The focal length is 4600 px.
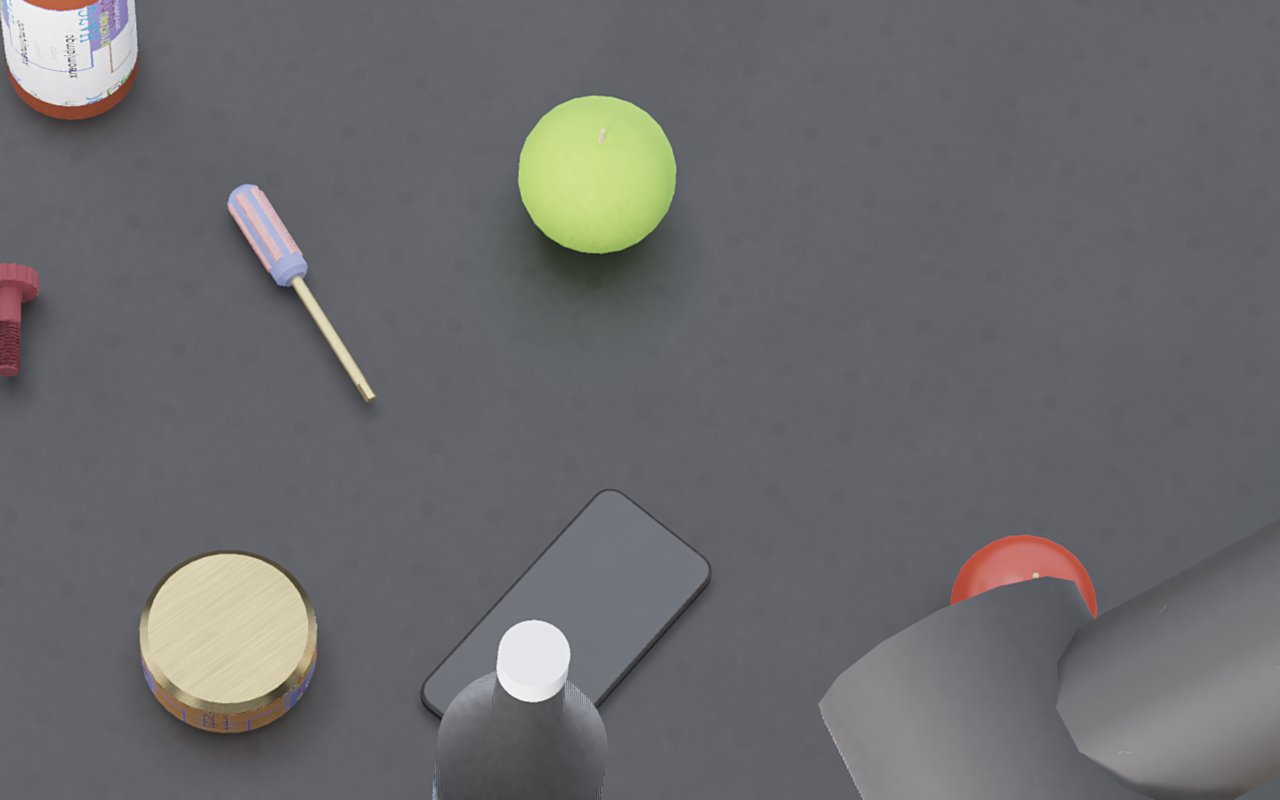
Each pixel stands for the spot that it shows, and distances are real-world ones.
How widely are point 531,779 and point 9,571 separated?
0.37 metres

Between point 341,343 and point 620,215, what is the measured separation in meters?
0.15

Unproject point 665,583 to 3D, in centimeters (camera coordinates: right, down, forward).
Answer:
(1.3, 9.0, 226.6)

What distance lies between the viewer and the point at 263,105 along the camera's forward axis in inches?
93.31

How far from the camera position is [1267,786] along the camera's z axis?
7.388 ft

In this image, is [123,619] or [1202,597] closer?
[1202,597]

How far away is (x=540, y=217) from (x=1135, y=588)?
1.150 feet

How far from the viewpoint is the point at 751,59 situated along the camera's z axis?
240.0 cm

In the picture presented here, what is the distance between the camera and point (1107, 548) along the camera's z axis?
7.542 feet

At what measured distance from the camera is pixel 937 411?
2.32 m

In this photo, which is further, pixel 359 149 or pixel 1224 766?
pixel 359 149

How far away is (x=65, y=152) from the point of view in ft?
7.71

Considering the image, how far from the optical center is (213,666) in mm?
2204

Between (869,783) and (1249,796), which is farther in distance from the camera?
(1249,796)

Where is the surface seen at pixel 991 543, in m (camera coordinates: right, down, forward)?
(0.172, 0.070, 2.245)

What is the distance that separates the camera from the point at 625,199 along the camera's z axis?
90.22 inches

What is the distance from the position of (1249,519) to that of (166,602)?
0.54 meters
